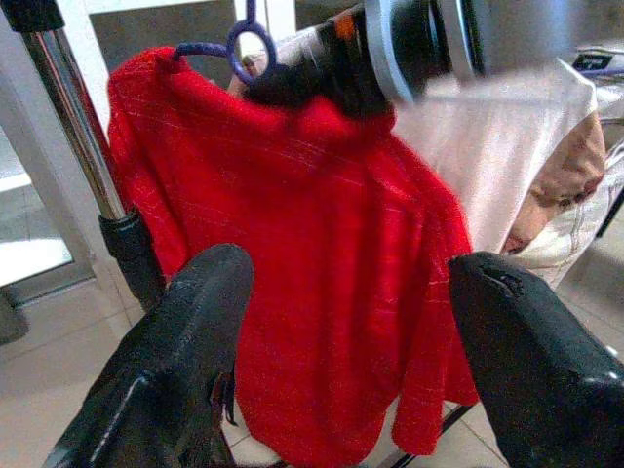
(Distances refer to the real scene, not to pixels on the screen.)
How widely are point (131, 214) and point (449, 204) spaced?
239mm

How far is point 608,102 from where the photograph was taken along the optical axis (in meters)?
0.50

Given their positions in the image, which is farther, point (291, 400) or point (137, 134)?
point (291, 400)

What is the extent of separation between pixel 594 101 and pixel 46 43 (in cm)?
46.3

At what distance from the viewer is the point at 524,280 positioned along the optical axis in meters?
0.08

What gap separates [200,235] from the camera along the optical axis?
0.37 m

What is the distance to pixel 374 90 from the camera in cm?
22.9

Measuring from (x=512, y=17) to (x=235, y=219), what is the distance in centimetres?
25.7

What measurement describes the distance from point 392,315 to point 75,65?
11.54 inches

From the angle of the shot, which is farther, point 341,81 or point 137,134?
point 137,134

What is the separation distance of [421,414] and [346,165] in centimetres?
23.5

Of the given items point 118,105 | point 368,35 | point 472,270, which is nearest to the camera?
point 472,270

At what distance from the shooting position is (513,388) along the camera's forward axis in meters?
0.07

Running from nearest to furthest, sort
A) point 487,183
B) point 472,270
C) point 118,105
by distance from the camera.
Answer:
point 472,270 < point 118,105 < point 487,183

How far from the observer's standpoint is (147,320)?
68 millimetres

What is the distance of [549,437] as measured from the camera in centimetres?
6.3

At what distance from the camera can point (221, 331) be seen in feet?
0.26

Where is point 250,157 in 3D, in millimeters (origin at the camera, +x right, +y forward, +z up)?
(-52, 311, 62)

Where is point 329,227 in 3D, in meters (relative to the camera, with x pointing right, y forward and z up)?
(0.011, 0.327, 0.007)

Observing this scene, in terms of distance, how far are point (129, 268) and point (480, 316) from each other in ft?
1.02

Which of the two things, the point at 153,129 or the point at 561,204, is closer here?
the point at 153,129

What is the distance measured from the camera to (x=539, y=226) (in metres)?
0.48

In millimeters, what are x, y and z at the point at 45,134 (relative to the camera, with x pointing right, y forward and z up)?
(-587, 852, 223)
